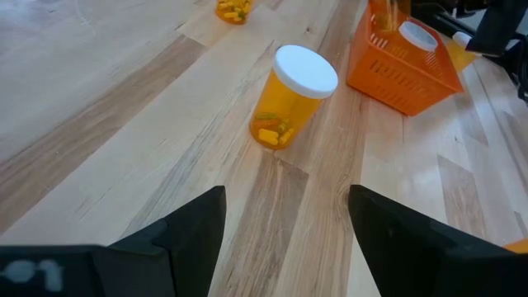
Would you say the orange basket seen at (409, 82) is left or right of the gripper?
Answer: From what I can see, right.
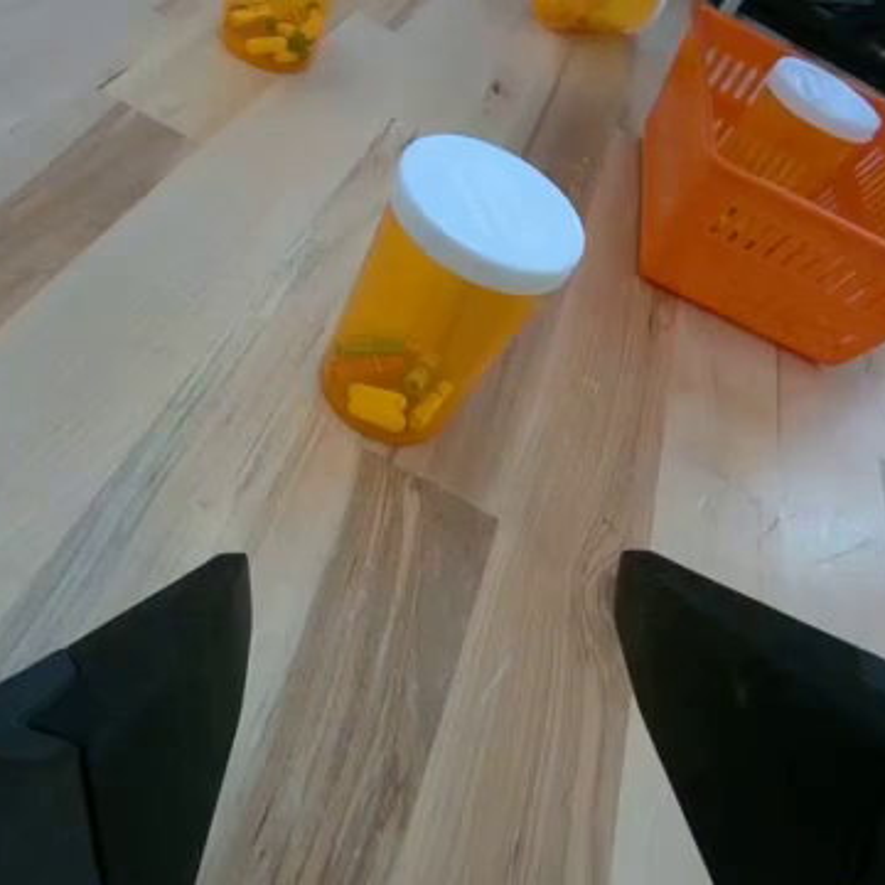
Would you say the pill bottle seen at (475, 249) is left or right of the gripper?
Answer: From what I can see, right.
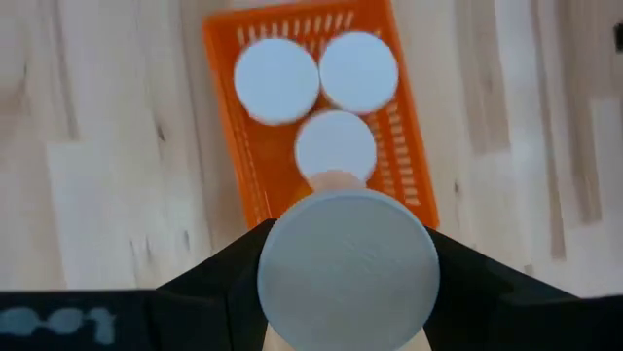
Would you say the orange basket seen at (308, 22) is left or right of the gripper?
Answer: From what I can see, left.
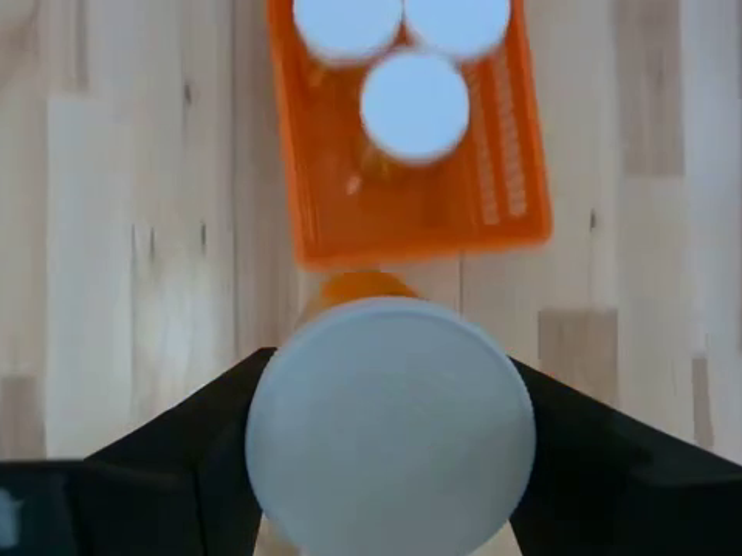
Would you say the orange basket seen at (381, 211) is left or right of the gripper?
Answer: From what I can see, right.
